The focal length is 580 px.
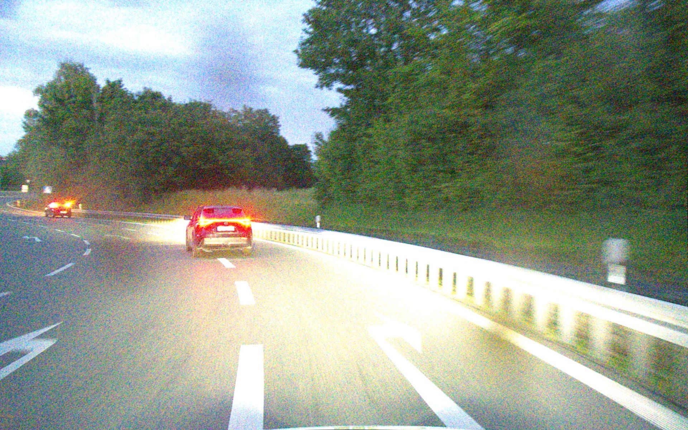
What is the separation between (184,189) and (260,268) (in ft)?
141

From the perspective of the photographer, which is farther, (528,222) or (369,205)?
(369,205)

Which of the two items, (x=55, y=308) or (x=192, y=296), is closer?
(x=55, y=308)

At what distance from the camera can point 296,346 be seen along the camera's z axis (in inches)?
264

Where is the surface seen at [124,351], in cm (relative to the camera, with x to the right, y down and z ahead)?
(-251, 148, 644)

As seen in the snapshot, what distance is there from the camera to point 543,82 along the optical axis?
14.4 meters

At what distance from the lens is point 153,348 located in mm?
6534

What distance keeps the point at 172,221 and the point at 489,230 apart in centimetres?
3653

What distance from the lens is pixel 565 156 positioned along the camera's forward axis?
13.5 m

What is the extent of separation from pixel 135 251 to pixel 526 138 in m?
14.6

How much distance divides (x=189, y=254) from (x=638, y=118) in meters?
14.4

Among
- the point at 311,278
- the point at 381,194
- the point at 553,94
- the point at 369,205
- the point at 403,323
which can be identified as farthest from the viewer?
the point at 369,205

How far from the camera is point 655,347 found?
5224mm

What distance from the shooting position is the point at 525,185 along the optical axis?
1485cm

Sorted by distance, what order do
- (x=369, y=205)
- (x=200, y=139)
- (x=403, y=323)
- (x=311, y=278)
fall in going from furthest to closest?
1. (x=200, y=139)
2. (x=369, y=205)
3. (x=311, y=278)
4. (x=403, y=323)

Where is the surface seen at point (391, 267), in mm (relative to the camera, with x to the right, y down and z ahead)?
(1099, 1403, 15217)

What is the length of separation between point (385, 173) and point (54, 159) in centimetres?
7023

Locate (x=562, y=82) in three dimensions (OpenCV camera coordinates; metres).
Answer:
(4.85, -2.80, 13.21)

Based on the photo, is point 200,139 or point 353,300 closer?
point 353,300

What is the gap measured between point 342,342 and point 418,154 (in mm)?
13916

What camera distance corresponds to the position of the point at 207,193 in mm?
48288

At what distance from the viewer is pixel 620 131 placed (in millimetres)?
12008

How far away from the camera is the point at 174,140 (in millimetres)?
57177
